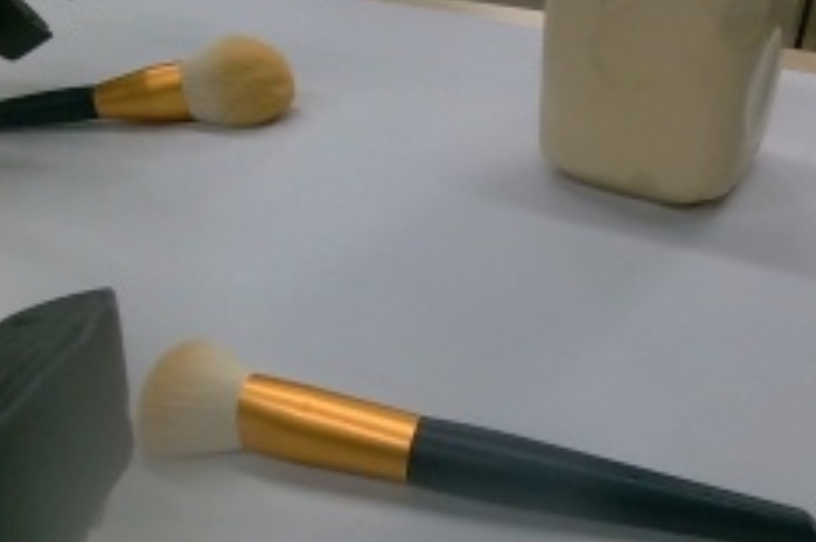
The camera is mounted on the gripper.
- Which horizontal direction in the camera image points from the cup toward the golden ferrule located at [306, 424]: right or left?
- Left
- Tapping the cup on its right edge sends it which way, toward the centre or away from the centre of the image?
- Toward the centre
- With y measured downward from the top of the image, whose center has the higher y number, the golden ferrule or the cup?
- The golden ferrule
